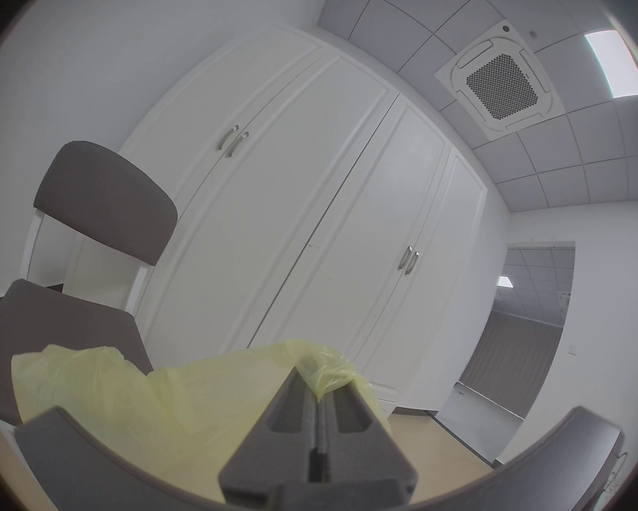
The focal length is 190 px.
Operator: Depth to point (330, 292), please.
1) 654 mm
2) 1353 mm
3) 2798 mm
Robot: 1
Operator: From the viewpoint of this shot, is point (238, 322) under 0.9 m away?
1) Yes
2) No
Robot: 1
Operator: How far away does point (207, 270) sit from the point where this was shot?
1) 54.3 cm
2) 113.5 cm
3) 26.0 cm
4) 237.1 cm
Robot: 1
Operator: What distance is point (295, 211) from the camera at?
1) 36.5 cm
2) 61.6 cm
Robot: 2
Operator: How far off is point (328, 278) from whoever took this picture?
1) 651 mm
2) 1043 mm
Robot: 1
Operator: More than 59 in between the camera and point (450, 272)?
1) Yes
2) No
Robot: 2
